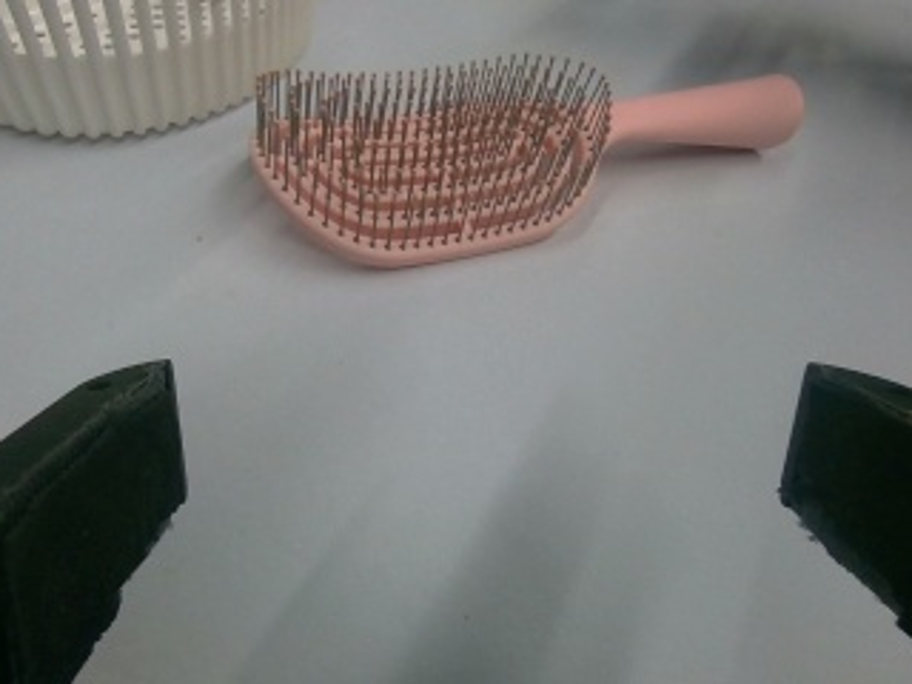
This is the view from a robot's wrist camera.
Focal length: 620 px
<question>In a photo editor, should I drag the pink hairbrush right or left to bring it horizontally closer to the pink handle?</question>
<answer>right</answer>
<question>Is the pixel column number of the pink handle lower than that of the image's centre column?</question>
<answer>no</answer>
